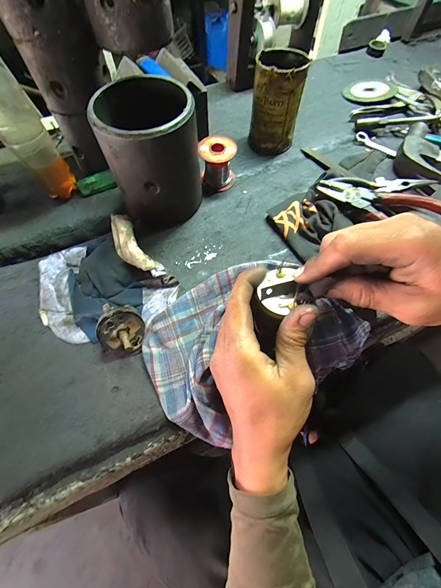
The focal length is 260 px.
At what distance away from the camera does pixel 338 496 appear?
38.1cm

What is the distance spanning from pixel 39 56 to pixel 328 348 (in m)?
0.445

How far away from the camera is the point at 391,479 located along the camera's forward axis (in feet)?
1.218

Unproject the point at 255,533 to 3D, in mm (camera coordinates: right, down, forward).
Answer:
(27, 183, 196)

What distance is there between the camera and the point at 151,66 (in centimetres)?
40.8

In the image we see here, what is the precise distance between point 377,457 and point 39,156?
66.1 cm

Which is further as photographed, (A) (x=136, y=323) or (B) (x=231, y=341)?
(A) (x=136, y=323)

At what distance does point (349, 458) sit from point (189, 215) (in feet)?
1.517

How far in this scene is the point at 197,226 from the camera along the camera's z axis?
368 millimetres

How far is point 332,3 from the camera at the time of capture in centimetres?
64.8

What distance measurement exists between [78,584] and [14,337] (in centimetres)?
99.3

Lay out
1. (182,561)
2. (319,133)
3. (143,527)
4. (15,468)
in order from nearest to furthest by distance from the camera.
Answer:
1. (15,468)
2. (182,561)
3. (143,527)
4. (319,133)

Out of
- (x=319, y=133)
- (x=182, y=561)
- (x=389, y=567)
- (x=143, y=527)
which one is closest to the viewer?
(x=389, y=567)

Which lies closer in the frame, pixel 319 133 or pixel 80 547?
pixel 319 133

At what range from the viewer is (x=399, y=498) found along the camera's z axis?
34.3 centimetres

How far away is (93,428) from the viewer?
25.1 cm

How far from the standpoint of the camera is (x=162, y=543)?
0.376 metres

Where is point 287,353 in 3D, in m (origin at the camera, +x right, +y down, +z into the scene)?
(0.053, 0.047, 0.203)

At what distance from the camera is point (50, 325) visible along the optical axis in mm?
301

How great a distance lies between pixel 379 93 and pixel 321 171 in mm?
266

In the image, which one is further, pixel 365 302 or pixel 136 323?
pixel 136 323

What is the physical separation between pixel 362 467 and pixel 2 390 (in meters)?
0.496

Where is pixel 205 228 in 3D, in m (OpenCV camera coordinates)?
(-0.021, -0.093, 0.367)
